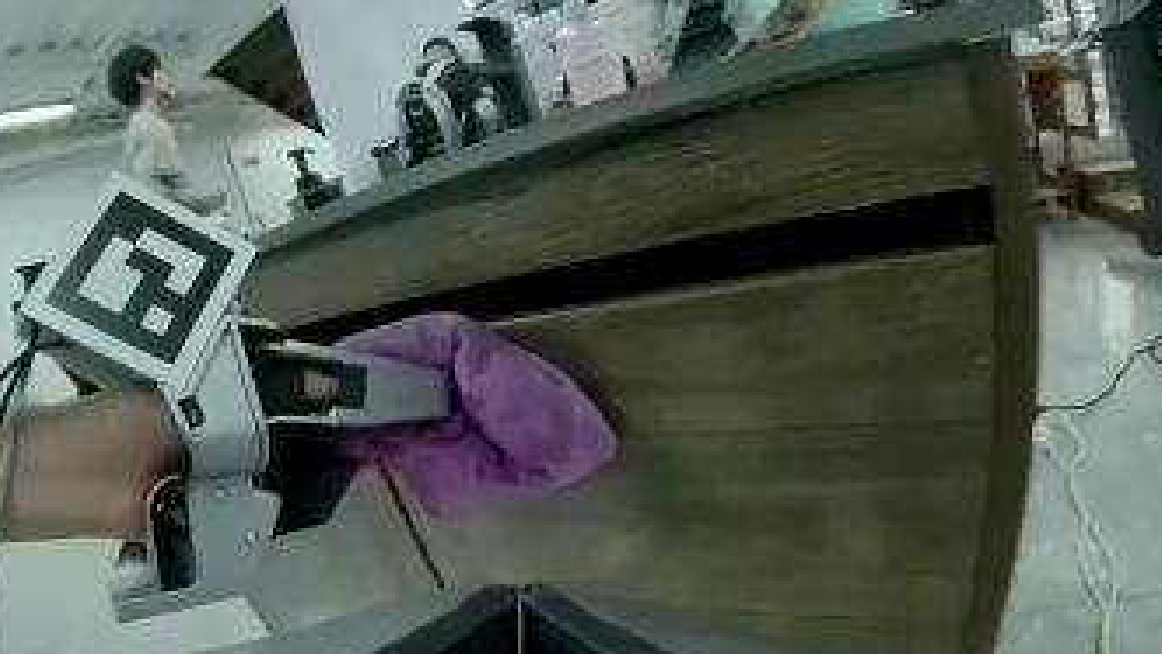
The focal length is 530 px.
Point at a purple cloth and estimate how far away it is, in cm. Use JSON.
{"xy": [526, 428], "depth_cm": 27.2}
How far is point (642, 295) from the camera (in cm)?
24.3
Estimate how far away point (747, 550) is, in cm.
26.4
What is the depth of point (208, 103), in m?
4.692
